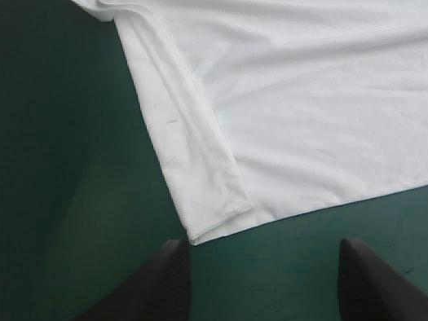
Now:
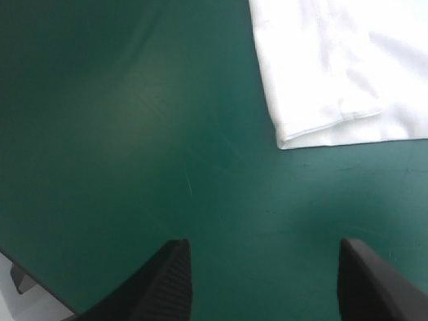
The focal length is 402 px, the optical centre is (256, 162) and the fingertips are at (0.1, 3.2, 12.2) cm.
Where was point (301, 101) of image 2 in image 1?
[200, 210]
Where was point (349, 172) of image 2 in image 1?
[242, 251]
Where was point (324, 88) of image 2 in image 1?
[213, 198]
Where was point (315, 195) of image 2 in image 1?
[223, 273]
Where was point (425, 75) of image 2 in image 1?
[274, 178]
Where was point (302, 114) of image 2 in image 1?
[202, 218]
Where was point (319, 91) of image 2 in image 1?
[210, 201]
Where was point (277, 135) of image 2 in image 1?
[188, 236]
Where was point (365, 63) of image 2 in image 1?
[236, 177]
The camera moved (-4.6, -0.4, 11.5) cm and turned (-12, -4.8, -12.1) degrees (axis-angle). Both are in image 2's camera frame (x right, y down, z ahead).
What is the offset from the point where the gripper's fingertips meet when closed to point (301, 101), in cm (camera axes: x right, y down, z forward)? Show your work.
In image 1: (200, 210)
Lens distortion: small
Corrected for the turn = (200, 210) rotated by (12, 4.8, 12.1) degrees = (234, 117)
Shift in x = 234 - 301 = -67 px
Pixels from centre = 234 - 256 = -22 px
Depth = (focal length × move right - pixels from centre × move ahead) / shift = (402 × (-4.6) - (-22) × 11.5) / (-67) = (-1849.2 - (-253)) / (-67) = -1596.2 / (-67) = 23.8 cm
Right of the camera = (x - centre x) × depth / focal length = (301 - 256) × 23.8 / 402 = 2.7 cm
Down from the camera = (y - centre y) × depth / focal length = (101 - 162) × 23.8 / 402 = -3.6 cm
Offset = (right, down, depth) - fingertips = (2.7, -3.6, 23.8) - (0.1, 3.2, 12.2) = (2.6, -6.8, 11.6) cm
Between the fingers? no
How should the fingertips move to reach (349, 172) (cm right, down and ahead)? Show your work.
In image 1: (242, 251)
Lens distortion: small
Corrected for the turn = (242, 251) rotated by (12, 4.8, 12.1) degrees = (266, 165)
Shift in x = 266 - 349 = -83 px
Pixels from centre = 266 - 256 = 10 px
Depth = (focal length × move right - pixels from centre × move ahead) / shift = (402 × (-4.6) - 10 × 11.5) / (-83) = (-1849.2 - 115) / (-83) = -1964.2 / (-83) = 23.7 cm
Right of the camera = (x - centre x) × depth / focal length = (349 - 256) × 23.7 / 402 = 5.5 cm
Down from the camera = (y - centre y) × depth / focal length = (172 - 162) × 23.7 / 402 = 0.6 cm
Offset = (right, down, depth) - fingertips = (5.5, 0.6, 23.7) - (0.1, 3.2, 12.2) = (5.4, -2.6, 11.5) cm
Between the fingers? no
